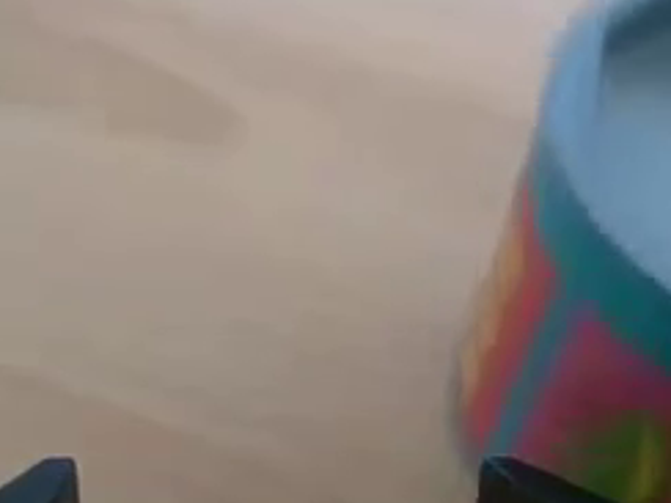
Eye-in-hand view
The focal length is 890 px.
camera depth of the spot at <270, 83> (millimeters) = 197
camera depth of the spot at <199, 353> (millimeters) = 151
camera depth of the spot at <620, 438> (millimeters) = 106
camera depth of the spot at <240, 383> (millimeters) = 148
camera depth of the spot at <155, 28> (millimeters) = 207
